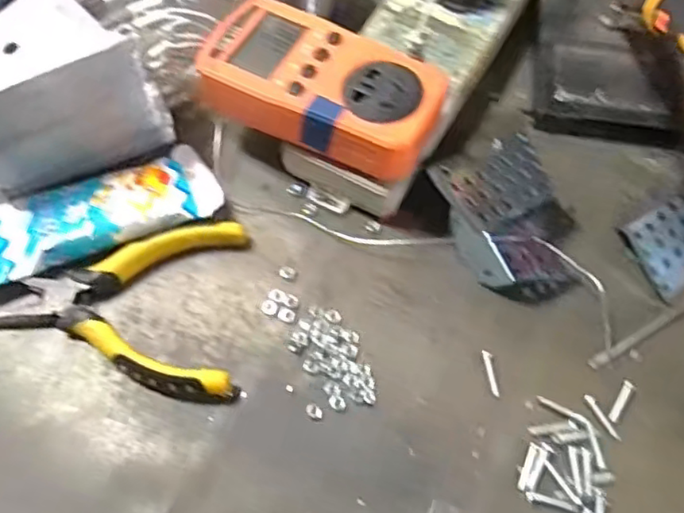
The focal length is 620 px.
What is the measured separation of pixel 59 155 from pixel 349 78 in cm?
17.0

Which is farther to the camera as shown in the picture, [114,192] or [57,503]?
[114,192]

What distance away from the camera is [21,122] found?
0.313m

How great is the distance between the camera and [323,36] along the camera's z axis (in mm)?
334

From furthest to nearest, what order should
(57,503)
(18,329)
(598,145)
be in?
(598,145) > (18,329) > (57,503)

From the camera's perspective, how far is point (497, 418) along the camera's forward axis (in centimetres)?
30.9

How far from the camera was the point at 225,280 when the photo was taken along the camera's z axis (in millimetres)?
341

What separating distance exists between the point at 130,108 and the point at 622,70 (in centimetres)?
30.4

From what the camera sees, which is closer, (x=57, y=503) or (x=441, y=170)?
(x=57, y=503)

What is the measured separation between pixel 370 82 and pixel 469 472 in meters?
0.200

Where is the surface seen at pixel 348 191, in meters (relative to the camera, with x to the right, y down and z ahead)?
(0.003, -0.036, 0.345)

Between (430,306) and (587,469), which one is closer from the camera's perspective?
(587,469)

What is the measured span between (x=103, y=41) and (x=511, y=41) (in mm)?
264

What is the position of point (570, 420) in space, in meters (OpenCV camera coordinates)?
(0.111, 0.080, 0.308)

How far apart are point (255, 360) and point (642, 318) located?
0.206 metres

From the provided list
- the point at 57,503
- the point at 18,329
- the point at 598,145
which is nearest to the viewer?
the point at 57,503

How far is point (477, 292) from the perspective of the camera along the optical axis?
0.341 m

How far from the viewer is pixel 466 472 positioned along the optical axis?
0.977 ft

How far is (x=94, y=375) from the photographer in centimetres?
31.3

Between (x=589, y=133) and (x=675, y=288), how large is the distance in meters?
0.110

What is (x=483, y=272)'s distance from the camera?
1.110 feet

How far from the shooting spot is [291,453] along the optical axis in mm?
298

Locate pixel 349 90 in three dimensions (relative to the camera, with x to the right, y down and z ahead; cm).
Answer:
(0.4, -8.6, 31.9)
